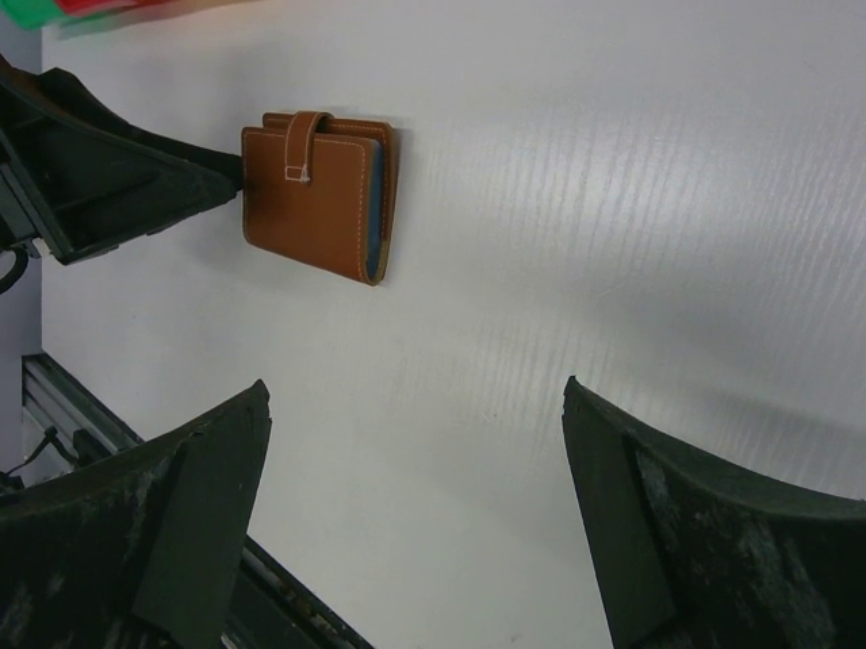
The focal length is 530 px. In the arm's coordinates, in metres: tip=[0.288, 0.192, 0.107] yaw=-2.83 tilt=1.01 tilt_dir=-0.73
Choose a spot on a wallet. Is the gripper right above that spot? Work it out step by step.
Wallet: at (320, 172)
Spot straight below the gripper: (559, 364)
Error right in the picture ≈ -0.118 m
Error up in the picture ≈ 0.093 m
Picture right, in the arm's axes = (cos(yaw), sin(yaw)) = (cos(-2.83), sin(-2.83)) = (-0.952, -0.307)
Picture up, in the arm's axes = (-sin(yaw), cos(yaw)) = (0.307, -0.952)
Move = error right * picture right + error up * picture up = -0.118 * (-0.952, -0.307) + 0.093 * (0.307, -0.952) = (0.141, -0.052) m
Target = tip + move = (0.288, 0.192) + (0.141, -0.052) = (0.429, 0.140) m
Distance to move = sqrt(0.141^2 + (-0.052)^2) = 0.150 m
Lined up (within 0.02 m)? 0.150 >= 0.02, so no
